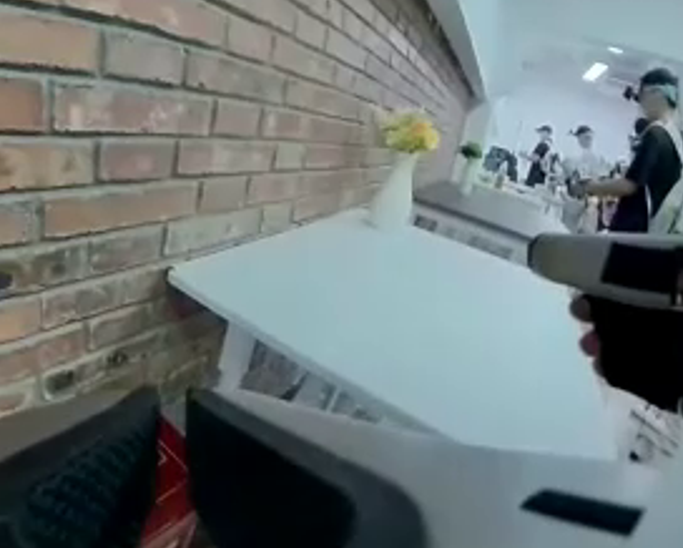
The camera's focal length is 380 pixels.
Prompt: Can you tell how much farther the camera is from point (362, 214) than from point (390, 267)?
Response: 34.4 cm

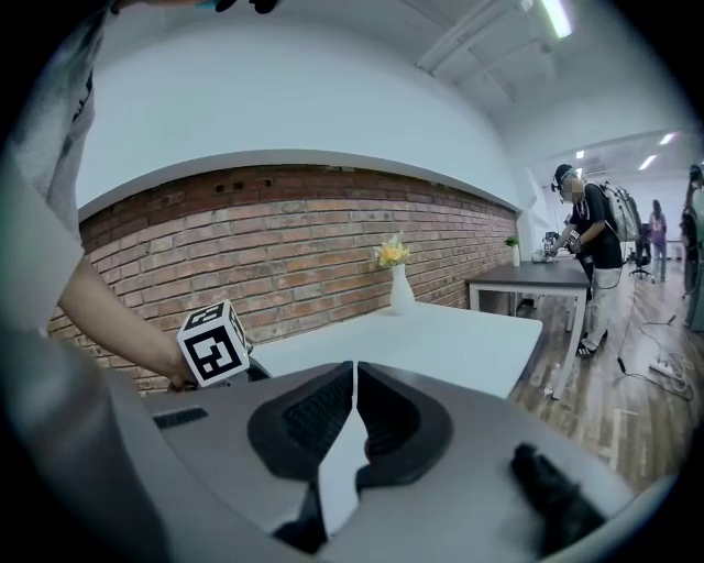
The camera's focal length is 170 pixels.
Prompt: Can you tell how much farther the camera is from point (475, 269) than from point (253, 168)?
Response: 63.1 cm

